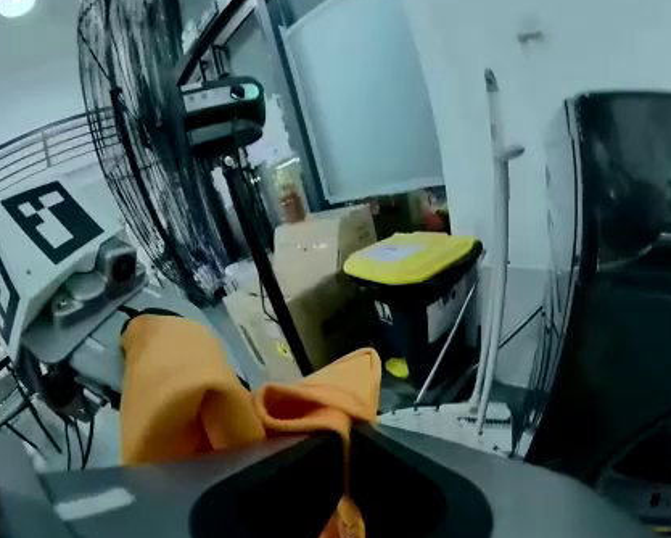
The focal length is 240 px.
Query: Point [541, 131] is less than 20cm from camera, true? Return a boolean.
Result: False
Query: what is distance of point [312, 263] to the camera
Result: 110.6cm.
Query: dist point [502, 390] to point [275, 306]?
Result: 82.5cm.
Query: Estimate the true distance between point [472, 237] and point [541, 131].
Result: 42.5cm.
